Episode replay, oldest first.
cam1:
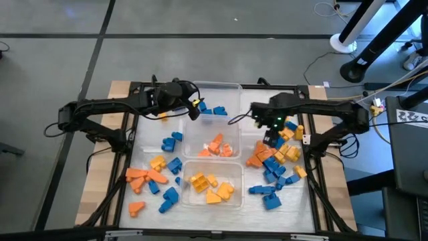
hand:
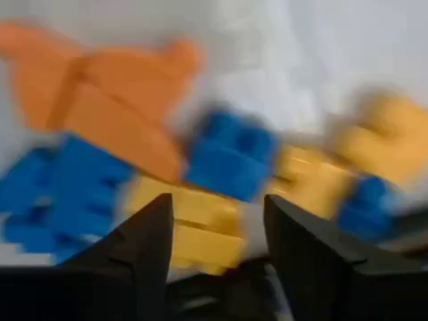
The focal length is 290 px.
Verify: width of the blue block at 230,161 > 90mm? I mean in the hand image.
no
